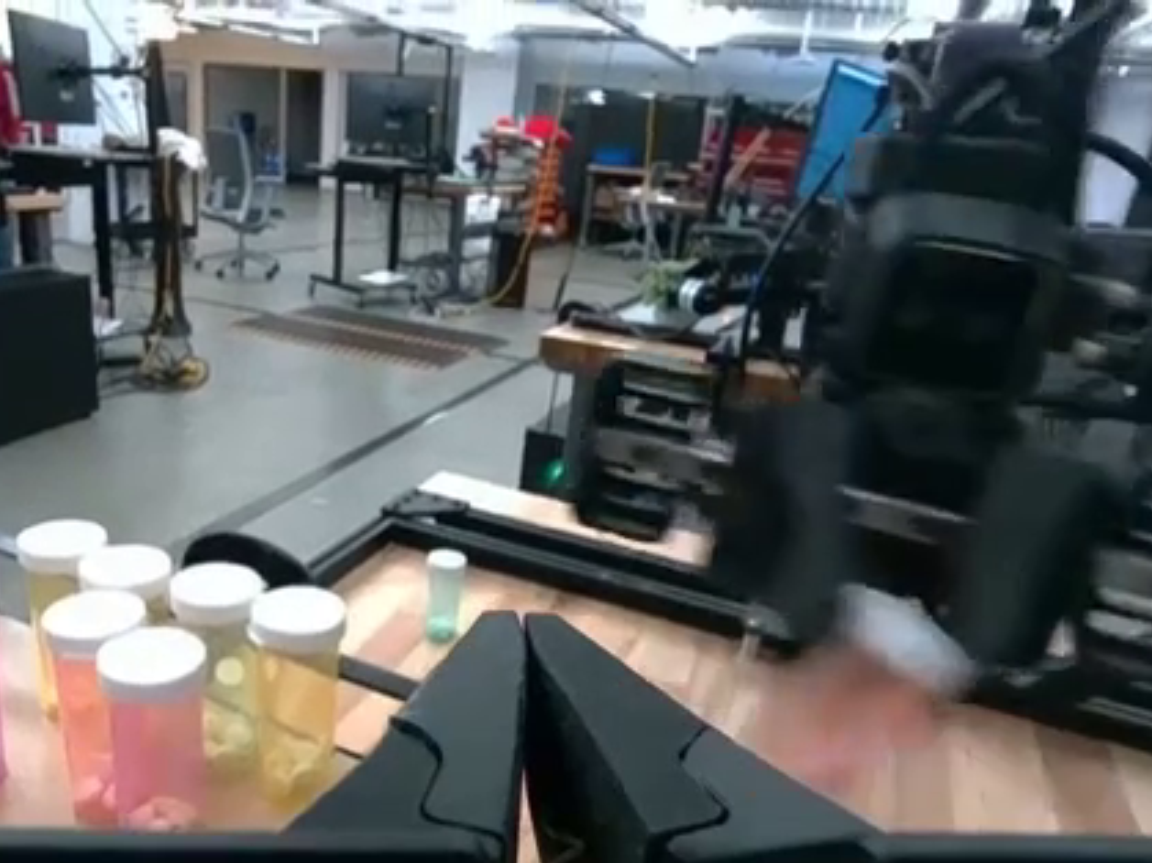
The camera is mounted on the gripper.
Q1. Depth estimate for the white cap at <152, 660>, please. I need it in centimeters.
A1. Around 22.6 centimeters.

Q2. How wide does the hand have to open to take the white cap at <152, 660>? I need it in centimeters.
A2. Looks like 2.5 centimeters.

